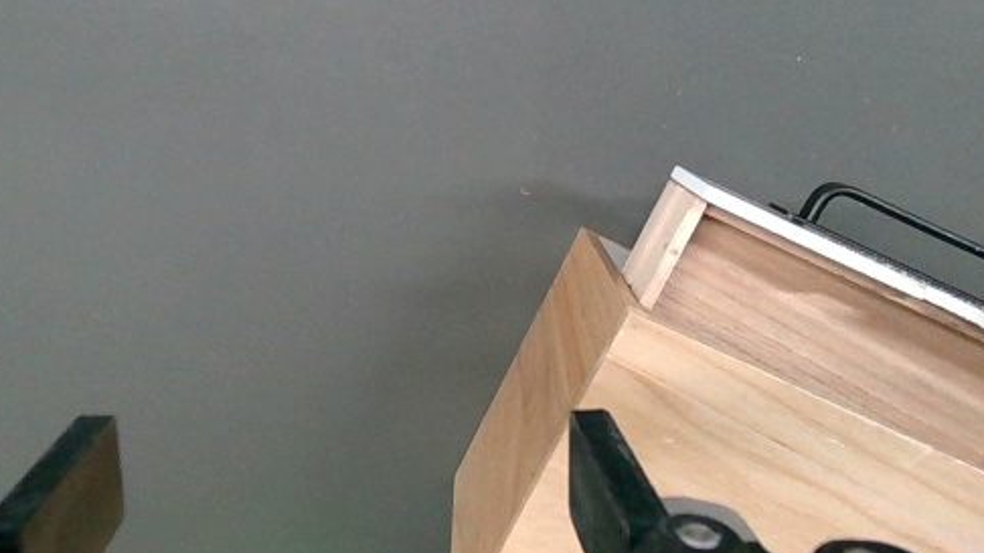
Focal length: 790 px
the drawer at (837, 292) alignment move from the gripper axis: right by 0.284m, then down by 0.043m
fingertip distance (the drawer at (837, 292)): 0.430m
